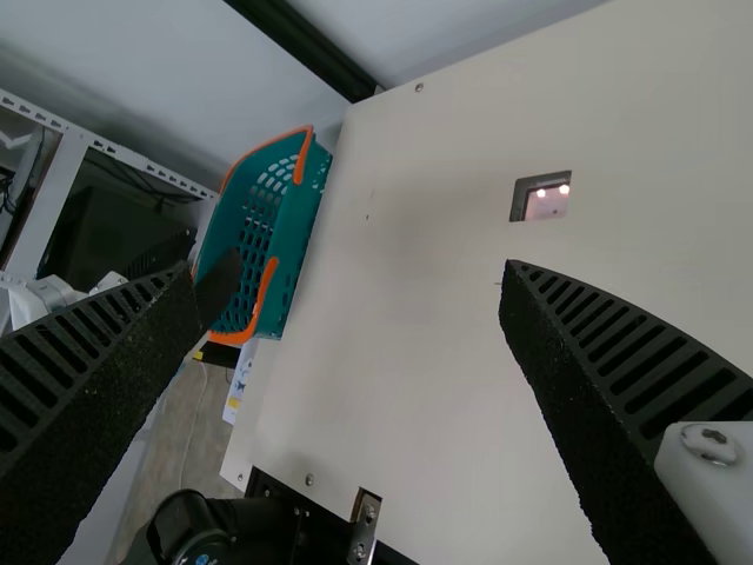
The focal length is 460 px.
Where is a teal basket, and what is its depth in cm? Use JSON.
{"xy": [265, 212], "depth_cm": 96.2}
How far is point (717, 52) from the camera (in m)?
0.394
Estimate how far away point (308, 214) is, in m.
0.757
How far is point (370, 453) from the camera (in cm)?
52.7
